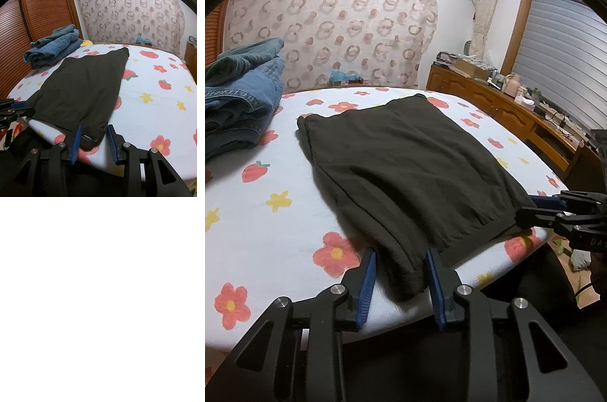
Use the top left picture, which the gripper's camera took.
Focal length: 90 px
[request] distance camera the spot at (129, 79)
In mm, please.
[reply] 197 mm
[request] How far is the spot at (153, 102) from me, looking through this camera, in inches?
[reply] 5.7 in
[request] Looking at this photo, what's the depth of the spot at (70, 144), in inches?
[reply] 3.1 in
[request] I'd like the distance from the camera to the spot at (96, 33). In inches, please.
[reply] 71.0 in
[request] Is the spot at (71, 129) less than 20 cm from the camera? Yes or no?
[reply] yes
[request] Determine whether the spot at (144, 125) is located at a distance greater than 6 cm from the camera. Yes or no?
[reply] yes
